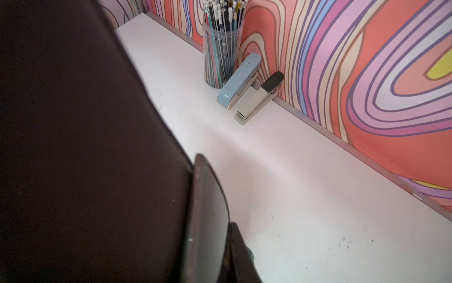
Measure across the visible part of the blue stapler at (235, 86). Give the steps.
True span ≈ 15.5 cm
Edges: (221, 105), (260, 56)
Span in pixels = √((260 - 221)² + (105 - 56)²) = 63 px
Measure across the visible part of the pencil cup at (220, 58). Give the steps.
True span ≈ 14.1 cm
Edges: (218, 88), (222, 31)
Span in pixels = √((222 - 218)² + (88 - 31)²) = 57 px
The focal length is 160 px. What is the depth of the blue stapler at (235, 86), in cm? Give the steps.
Distance from the camera = focal length × true span / span in pixels = 160 × 15.5 / 63 = 39.4 cm
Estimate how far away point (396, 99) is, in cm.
30.5
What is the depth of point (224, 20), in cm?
29.2
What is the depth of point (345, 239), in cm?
32.3
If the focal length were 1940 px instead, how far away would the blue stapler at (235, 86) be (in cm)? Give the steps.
Distance from the camera = focal length × true span / span in pixels = 1940 × 15.5 / 63 = 477.3 cm
